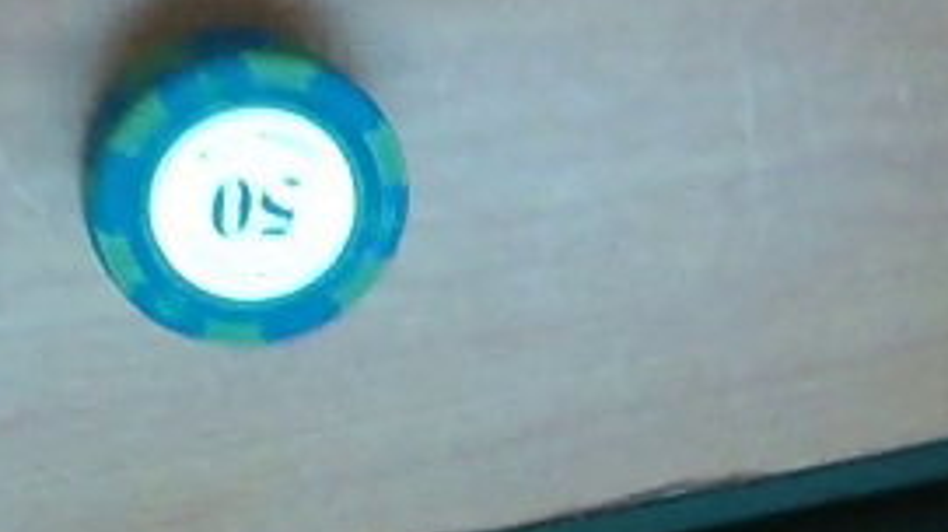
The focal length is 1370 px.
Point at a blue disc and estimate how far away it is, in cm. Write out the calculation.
Pixel: (246, 173)
Edge pixels: (131, 78), (356, 303)
Apparent size = sqrt((356 - 131)**2 + (303 - 78)**2) = 318 px
True size ~ 4.1 cm
Depth = focal length * true size / apparent size = 1370 * 4.1 / 318 = 17.7 cm
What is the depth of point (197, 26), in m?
0.181
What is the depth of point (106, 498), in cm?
20.2
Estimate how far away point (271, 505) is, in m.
0.210
